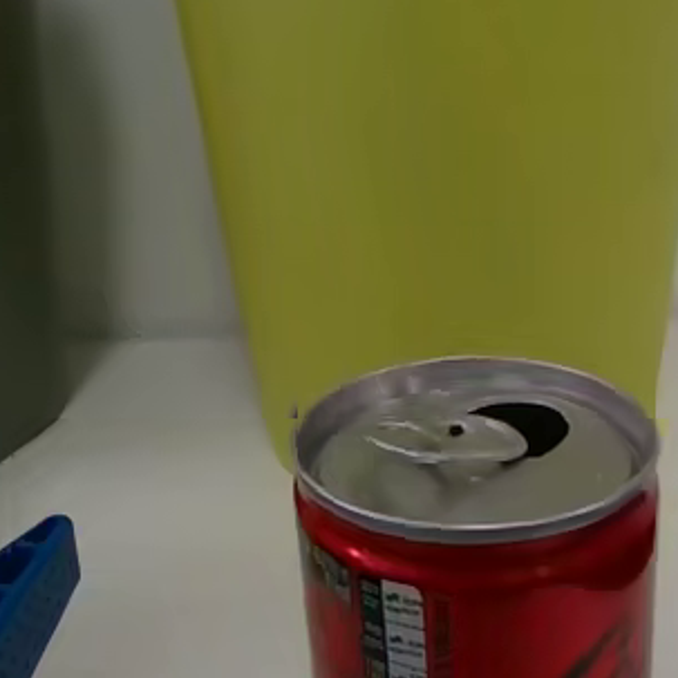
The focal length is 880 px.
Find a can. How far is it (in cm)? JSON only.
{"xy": [475, 656], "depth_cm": 10.6}
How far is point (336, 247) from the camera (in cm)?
26.8
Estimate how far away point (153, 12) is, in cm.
40.5
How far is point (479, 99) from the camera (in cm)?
24.2
